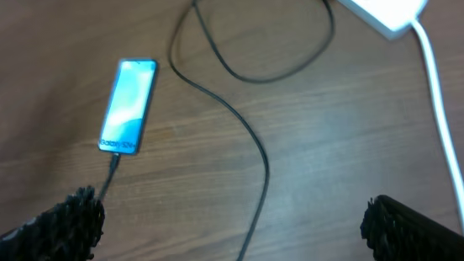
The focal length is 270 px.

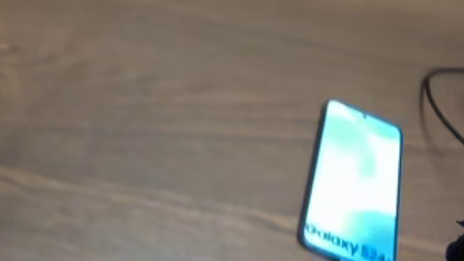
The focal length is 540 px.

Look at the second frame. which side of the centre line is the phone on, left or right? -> right
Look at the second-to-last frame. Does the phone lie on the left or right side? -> left
